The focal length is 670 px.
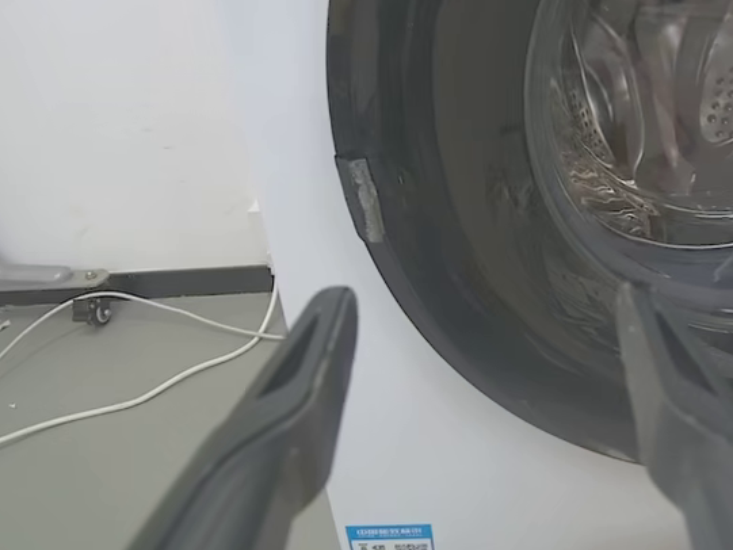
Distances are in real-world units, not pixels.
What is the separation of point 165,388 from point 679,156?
32.79 inches

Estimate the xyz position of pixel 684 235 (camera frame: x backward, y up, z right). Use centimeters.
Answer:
(-39.7, 2.6, 20.2)

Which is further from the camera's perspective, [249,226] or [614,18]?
[249,226]

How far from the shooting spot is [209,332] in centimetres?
113.1

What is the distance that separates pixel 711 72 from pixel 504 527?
37.9 cm

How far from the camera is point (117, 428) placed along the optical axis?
3.185 ft

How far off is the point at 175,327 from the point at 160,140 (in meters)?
0.301

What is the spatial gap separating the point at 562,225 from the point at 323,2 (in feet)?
0.577

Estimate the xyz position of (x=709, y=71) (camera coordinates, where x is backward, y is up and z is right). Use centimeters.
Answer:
(-35.6, 12.0, 19.8)

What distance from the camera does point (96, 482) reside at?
2.909 feet

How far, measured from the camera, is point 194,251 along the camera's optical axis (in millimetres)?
1185

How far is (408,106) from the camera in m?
0.328

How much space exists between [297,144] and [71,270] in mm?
950

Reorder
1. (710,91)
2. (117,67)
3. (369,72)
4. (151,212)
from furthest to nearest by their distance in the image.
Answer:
(151,212) → (117,67) → (710,91) → (369,72)

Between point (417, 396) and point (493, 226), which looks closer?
point (493, 226)

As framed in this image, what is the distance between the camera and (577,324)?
0.391 metres

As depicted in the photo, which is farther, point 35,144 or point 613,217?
point 35,144

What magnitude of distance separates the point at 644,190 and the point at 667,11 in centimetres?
10.6

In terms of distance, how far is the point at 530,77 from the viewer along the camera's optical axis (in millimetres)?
337

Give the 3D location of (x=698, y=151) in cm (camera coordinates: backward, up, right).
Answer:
(-37.9, 7.7, 20.2)

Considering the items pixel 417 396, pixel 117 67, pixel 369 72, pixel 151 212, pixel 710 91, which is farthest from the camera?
pixel 151 212

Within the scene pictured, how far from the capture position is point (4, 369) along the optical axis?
113.9 centimetres

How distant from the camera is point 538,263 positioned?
0.377 metres
